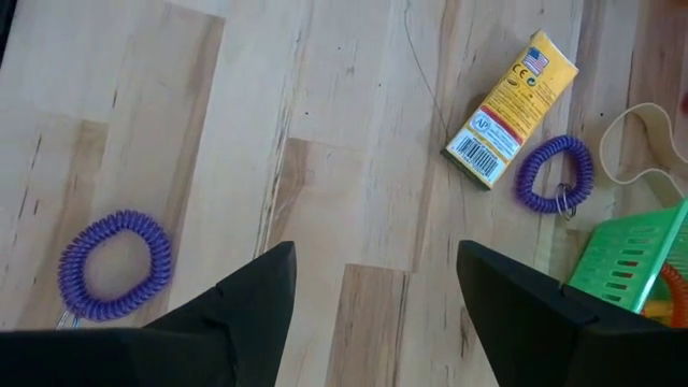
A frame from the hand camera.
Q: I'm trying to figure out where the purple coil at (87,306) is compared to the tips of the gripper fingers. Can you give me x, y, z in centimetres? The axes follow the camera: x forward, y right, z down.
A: 5.4, -13.5, 3.5
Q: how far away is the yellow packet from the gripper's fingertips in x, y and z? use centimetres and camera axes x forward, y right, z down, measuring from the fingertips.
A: 9.2, 6.5, -4.4
